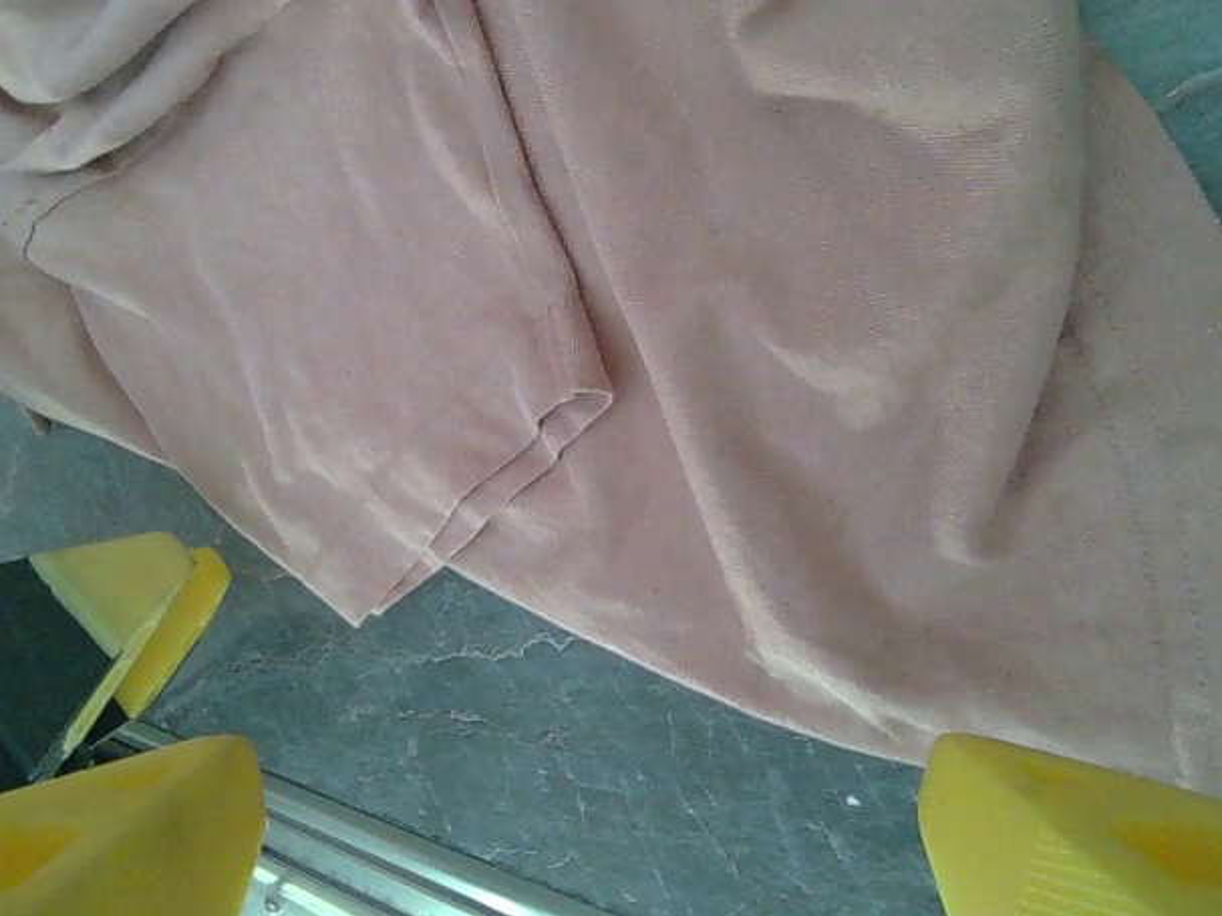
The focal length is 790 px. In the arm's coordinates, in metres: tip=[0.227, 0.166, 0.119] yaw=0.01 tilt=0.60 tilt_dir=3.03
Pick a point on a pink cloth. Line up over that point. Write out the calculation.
Pink cloth: pixel (770, 337)
Going straight down, the gripper lands at: (842, 504)
Offset right in the image ≈ -0.018 m
Offset up in the image ≈ 0.034 m
Image right, in the arm's axes = (cos(yaw), sin(yaw)) = (cos(0.01), sin(0.01)) = (1.000, 0.010)
Image up, in the arm's axes = (-sin(yaw), cos(yaw)) = (-0.010, 1.000)
Move = offset right · image right + offset up · image up = -0.018 · (1.000, 0.010) + 0.034 · (-0.010, 1.000) = (-0.018, 0.034) m
Goal = tip + move = (0.227, 0.166) + (-0.018, 0.034) = (0.209, 0.200) m
Distance to move = √((-0.018)² + 0.034²) = 0.038 m
Lined up before the move (within 0.02 m)? 0.038 ≥ 0.02, so no
